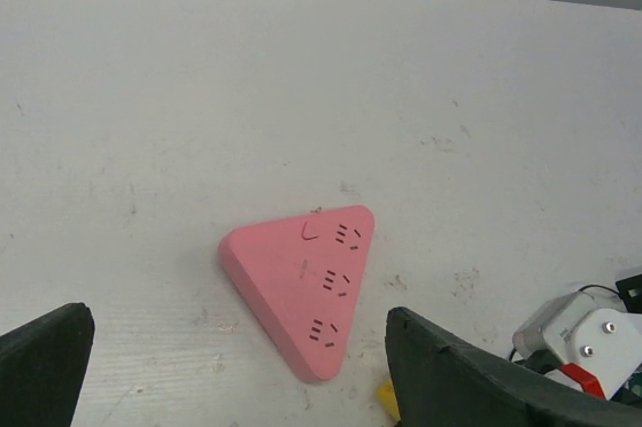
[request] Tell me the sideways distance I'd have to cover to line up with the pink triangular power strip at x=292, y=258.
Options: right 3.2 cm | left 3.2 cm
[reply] right 3.2 cm
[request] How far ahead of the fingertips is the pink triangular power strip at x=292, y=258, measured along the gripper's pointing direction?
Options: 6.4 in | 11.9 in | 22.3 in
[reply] 6.4 in
